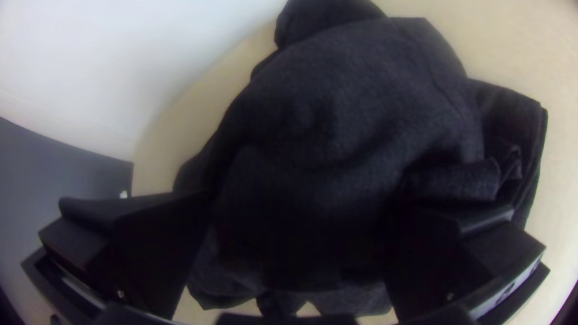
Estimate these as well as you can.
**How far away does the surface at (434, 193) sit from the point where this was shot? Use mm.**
61 mm

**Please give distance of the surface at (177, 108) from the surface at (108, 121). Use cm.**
59.6 cm

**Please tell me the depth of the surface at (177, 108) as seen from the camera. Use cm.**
36.5 cm

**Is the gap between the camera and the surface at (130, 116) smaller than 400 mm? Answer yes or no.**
no

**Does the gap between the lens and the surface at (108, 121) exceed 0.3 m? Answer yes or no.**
yes

